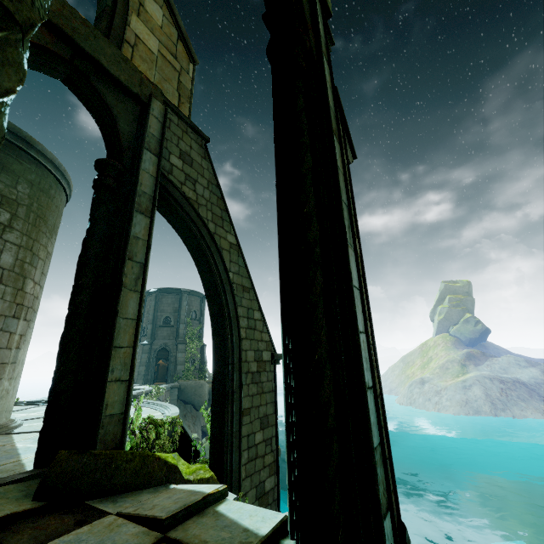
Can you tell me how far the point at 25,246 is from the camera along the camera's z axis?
7.73 metres

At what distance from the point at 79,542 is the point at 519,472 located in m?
37.2

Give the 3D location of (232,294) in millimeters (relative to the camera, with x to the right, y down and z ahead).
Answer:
(-1102, 628, 7582)

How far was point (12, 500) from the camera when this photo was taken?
288 cm

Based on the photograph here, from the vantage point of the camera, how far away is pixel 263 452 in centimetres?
734

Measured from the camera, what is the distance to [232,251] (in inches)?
311

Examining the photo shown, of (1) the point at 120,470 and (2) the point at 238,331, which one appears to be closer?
(1) the point at 120,470

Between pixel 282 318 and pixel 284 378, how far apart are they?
1.96ft

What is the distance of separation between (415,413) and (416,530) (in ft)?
56.7

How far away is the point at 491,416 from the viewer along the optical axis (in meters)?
32.5

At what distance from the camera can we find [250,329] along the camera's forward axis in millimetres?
7926

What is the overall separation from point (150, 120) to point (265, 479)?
932 cm

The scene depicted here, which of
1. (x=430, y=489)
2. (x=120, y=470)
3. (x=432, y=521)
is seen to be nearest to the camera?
(x=120, y=470)

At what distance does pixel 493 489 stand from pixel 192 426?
92.6ft

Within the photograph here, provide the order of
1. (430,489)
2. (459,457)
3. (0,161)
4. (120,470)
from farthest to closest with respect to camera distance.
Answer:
(459,457), (430,489), (0,161), (120,470)

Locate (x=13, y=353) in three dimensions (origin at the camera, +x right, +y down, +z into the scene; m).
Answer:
(-7.05, 2.21, 7.41)

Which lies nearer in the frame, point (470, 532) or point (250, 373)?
point (250, 373)

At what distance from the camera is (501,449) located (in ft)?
89.7

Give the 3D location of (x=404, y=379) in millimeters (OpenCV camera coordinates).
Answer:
(28792, 23422, 59250)

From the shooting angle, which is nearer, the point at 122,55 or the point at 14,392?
the point at 122,55

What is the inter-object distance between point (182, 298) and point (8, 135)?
23.5m

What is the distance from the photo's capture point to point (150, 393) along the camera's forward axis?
18188 millimetres

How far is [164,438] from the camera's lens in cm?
577
